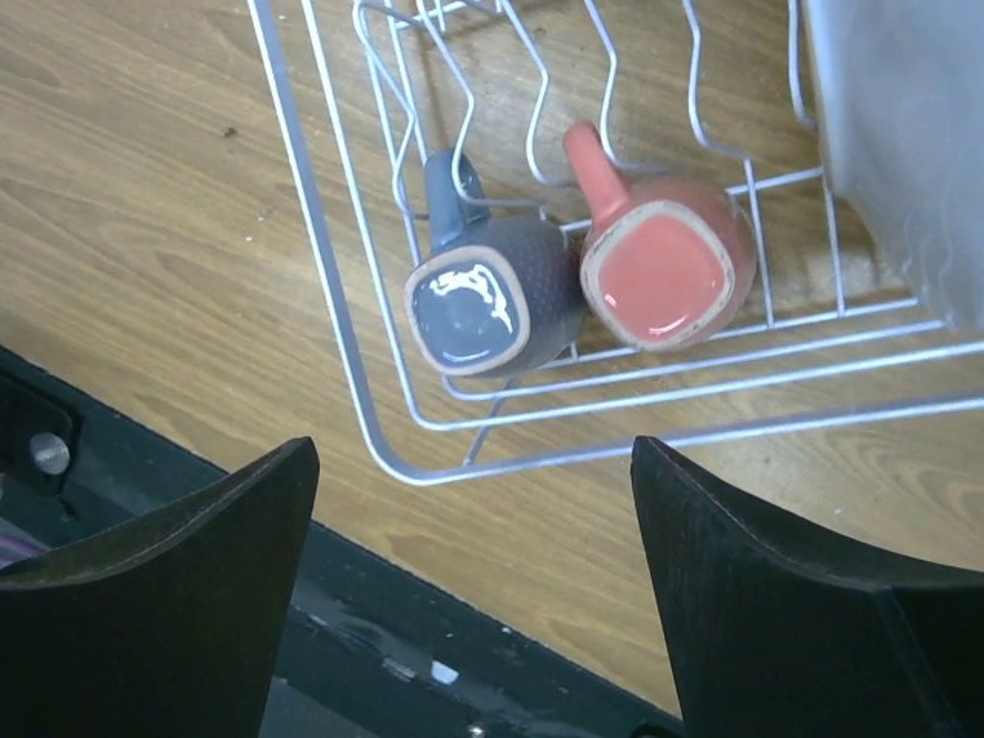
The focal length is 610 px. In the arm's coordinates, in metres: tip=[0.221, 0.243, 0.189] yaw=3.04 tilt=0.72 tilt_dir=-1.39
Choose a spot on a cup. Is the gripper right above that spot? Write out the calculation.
Cup: at (668, 262)
Spot straight below the gripper: (563, 348)
Gap right in the image ≈ 0.048 m
Gap up in the image ≈ 0.045 m
Image right, in the arm's axes = (cos(yaw), sin(yaw)) = (cos(3.04), sin(3.04)) = (-0.995, 0.101)
Image up, in the arm's axes = (-sin(yaw), cos(yaw)) = (-0.101, -0.995)
Move = gap right × image right + gap up × image up = 0.048 × (-0.995, 0.101) + 0.045 × (-0.101, -0.995) = (-0.052, -0.040) m
Target = tip + move = (0.221, 0.243) + (-0.052, -0.040) = (0.169, 0.203) m
Distance to move = √((-0.052)² + (-0.040)²) = 0.066 m
Lined up (within 0.02 m)? 0.066 ≥ 0.02, so no
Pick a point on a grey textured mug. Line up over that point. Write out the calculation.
Grey textured mug: at (497, 306)
Spot straight below the gripper: (563, 348)
Gap right in the image ≈ -0.007 m
Gap up in the image ≈ 0.030 m
Image right, in the arm's axes = (cos(yaw), sin(yaw)) = (cos(3.04), sin(3.04)) = (-0.995, 0.101)
Image up, in the arm's axes = (-sin(yaw), cos(yaw)) = (-0.101, -0.995)
Move = gap right × image right + gap up × image up = -0.007 × (-0.995, 0.101) + 0.030 × (-0.101, -0.995) = (0.004, -0.031) m
Target = tip + move = (0.221, 0.243) + (0.004, -0.031) = (0.225, 0.212) m
Distance to move = √(0.004² + (-0.031)²) = 0.031 m
Lined up already (within 0.02 m)? 0.031 ≥ 0.02, so no
